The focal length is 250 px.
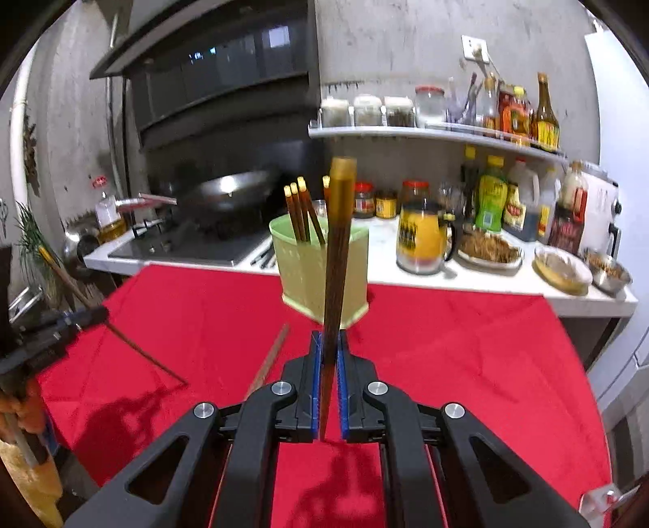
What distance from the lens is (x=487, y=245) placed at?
50.5 cm

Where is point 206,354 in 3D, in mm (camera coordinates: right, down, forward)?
(-177, 113, 324)

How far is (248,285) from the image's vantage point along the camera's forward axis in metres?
0.473

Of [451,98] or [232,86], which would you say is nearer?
[451,98]

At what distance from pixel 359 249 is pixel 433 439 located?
0.278m

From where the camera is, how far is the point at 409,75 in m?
0.549

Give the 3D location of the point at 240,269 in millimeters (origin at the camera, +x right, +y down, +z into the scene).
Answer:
(-193, -16, 534)

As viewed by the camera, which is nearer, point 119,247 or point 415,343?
point 415,343

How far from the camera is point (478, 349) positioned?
0.295 m

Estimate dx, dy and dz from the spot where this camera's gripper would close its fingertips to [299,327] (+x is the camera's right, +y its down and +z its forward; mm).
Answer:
(-43, 39, 239)

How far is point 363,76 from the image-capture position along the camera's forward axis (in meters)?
0.588

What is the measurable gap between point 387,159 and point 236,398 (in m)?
0.757

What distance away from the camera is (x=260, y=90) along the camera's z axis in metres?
0.645

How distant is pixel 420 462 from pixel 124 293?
679 mm

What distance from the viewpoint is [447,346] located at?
309 millimetres

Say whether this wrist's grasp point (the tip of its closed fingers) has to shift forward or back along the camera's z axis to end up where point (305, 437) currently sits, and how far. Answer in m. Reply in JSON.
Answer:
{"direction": "back", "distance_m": 0.064}

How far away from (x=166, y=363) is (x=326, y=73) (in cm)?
87.0

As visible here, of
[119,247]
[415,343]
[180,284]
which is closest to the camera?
[415,343]

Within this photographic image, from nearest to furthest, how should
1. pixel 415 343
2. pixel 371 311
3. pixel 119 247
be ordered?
pixel 415 343 → pixel 371 311 → pixel 119 247

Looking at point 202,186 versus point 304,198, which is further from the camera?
point 202,186

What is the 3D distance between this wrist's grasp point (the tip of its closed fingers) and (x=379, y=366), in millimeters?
194

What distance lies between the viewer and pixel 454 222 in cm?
38.8

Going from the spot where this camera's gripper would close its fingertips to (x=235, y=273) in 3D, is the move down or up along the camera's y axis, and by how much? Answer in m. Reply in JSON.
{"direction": "up", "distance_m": 0.045}

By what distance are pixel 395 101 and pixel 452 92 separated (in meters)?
0.166

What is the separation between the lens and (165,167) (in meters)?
0.902

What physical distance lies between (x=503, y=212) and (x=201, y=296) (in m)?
0.879

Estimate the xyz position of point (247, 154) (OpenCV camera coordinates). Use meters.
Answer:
(-0.294, -0.449, 0.807)
